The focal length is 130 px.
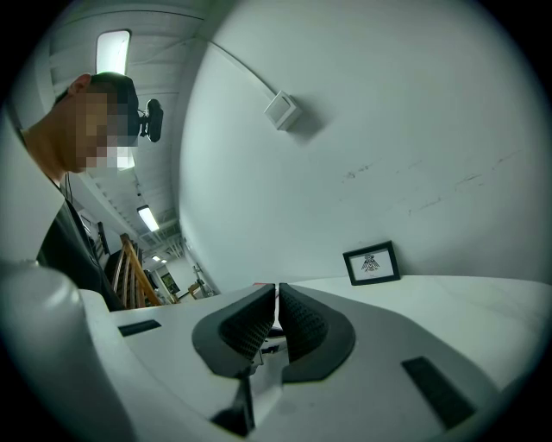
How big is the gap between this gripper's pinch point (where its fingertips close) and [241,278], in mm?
1248

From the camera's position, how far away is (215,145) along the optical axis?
0.65 meters

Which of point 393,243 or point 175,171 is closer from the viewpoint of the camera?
point 393,243

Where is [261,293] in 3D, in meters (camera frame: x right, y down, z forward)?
(-0.009, 0.055, 0.089)

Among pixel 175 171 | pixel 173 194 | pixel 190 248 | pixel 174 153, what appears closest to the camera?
pixel 174 153

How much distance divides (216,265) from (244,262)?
1003mm

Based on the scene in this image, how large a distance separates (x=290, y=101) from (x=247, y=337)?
460mm

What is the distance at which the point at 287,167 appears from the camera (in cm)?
42.5

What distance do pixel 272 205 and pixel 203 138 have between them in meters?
0.68

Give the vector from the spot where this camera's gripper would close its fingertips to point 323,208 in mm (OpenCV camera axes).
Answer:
(163, -90, 290)

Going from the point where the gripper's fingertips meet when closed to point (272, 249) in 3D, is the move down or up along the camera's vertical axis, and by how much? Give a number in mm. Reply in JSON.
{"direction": "down", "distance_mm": 96}

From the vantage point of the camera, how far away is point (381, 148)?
9.12 inches

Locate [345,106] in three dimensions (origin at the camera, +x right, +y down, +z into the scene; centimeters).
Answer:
(17.7, -28.3, 24.0)

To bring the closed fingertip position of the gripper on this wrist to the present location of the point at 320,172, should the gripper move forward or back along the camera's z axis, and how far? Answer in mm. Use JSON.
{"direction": "forward", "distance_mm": 252}

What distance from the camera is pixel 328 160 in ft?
1.08

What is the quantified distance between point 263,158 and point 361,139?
0.34 metres

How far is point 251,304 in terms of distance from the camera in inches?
3.04

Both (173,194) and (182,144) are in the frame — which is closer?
(182,144)

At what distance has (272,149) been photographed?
432mm

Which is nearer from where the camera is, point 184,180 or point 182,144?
point 182,144

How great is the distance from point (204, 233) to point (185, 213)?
0.74m

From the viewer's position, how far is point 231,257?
113.1 cm

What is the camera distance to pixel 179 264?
4.45m

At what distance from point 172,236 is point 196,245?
1829 mm

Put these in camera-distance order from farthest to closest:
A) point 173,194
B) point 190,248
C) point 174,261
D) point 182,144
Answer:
point 174,261
point 190,248
point 173,194
point 182,144

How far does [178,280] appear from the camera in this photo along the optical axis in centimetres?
417.0

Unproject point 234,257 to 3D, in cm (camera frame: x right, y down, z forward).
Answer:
(-35.3, 32.9, 108.7)
